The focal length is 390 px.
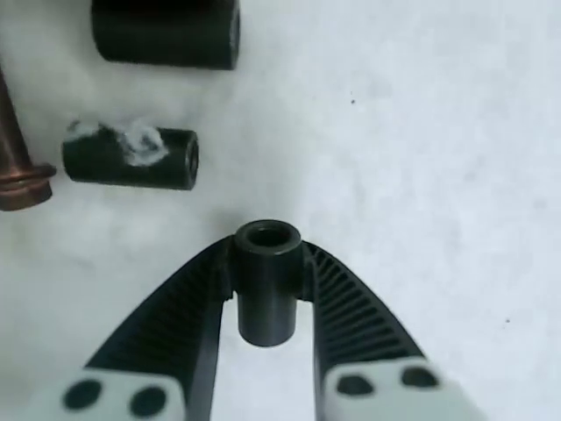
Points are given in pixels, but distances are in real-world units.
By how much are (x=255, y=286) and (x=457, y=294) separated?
76mm

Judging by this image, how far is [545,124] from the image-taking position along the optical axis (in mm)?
121

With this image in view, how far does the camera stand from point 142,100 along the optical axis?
11.9cm

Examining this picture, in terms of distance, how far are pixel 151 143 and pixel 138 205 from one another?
0.03m

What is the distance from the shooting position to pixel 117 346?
0.283 ft

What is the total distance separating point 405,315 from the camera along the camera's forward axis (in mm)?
147

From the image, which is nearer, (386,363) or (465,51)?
(386,363)

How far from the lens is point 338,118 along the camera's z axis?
0.12 meters

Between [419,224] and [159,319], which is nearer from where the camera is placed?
[159,319]

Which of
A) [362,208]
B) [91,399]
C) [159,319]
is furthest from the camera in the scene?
[362,208]

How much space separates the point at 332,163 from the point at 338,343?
5.8 cm

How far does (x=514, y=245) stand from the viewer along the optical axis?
13.6 centimetres

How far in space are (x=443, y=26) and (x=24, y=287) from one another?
0.16 meters

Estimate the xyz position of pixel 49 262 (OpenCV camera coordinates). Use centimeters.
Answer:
(-8.4, 1.8, 13.9)

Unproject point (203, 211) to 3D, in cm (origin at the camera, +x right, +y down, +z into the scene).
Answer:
(-2.9, 0.0, 13.2)

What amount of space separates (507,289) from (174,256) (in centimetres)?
11.9

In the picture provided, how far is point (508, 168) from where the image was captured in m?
0.13

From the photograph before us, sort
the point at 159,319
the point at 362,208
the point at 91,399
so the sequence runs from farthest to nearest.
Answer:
the point at 362,208, the point at 159,319, the point at 91,399

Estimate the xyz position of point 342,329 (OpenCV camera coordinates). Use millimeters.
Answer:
(12, 28, 93)

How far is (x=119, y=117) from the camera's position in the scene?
0.12m

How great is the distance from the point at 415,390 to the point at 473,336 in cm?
8.8

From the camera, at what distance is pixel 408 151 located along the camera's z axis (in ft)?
0.41

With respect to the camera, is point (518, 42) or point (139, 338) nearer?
point (139, 338)
